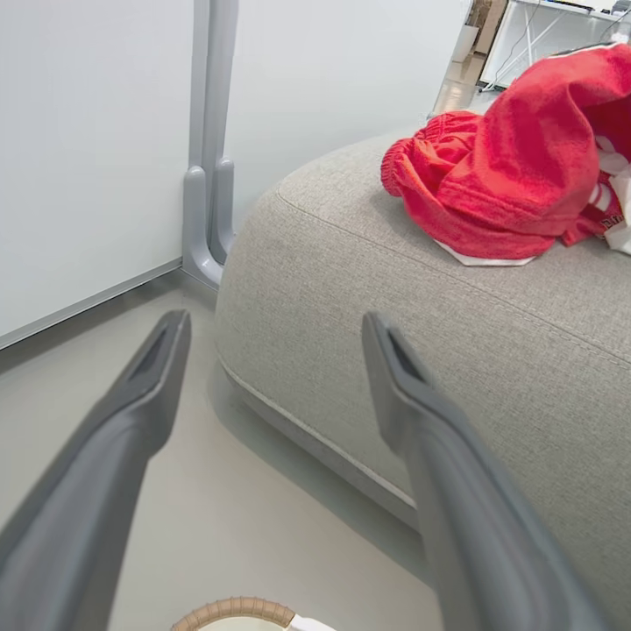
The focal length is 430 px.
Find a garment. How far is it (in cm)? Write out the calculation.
Pixel: (589, 159)
Endpoints: (556, 55), (559, 237)
Span in pixels = √((559 − 556)² + (237 − 55)²) = 182 px
Physical span ≈ 12.9 cm
Depth = focal length × physical span ÷ span in pixels = 430 × 12.9 ÷ 182 = 30.5 cm
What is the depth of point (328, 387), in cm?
40.4
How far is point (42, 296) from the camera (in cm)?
55.2
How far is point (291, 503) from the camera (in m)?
0.499
